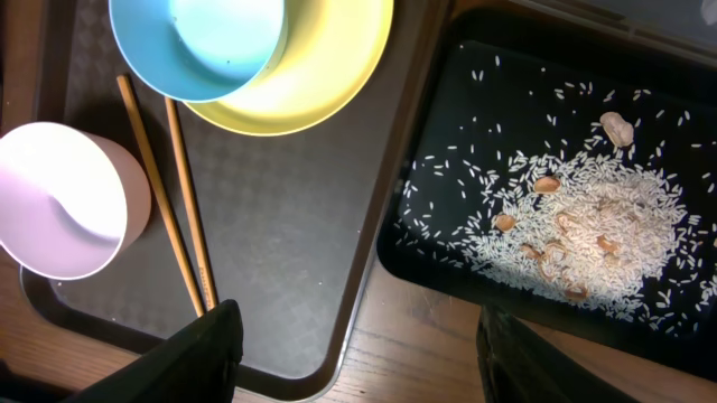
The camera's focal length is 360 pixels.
the spot at pixel (429, 85)–the spot at pixel (212, 146) distance (centimeters) = 17.8
distance from camera to the spot at pixel (661, 232) (centimeters) = 26.6
point-to-point distance the spot at pixel (304, 277)–the spot at pixel (661, 232) (centimeters) = 27.5
farther object (the spot at pixel (297, 318) | the spot at pixel (429, 85)) = spot at pixel (297, 318)
depth at the spot at pixel (312, 58) (centimeters) = 27.3
